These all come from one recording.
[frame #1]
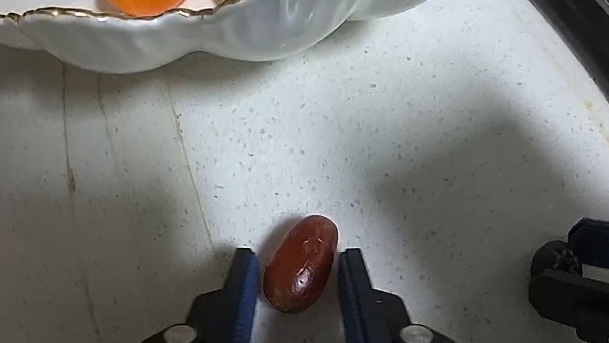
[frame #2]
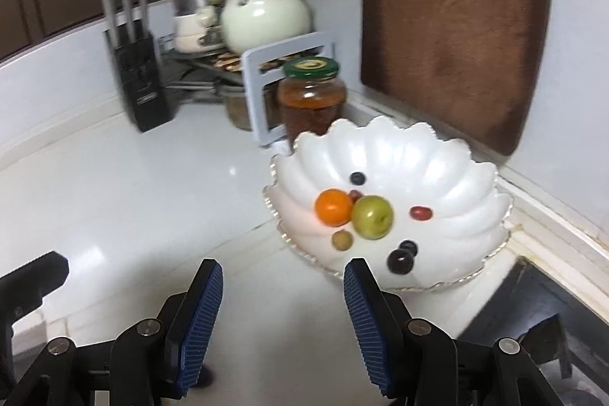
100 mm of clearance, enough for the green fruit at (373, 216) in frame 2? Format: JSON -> {"value": true}
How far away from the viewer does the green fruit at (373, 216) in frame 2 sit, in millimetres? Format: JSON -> {"value_mm": 326}
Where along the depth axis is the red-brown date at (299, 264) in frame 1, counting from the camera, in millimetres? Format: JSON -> {"value_mm": 115}
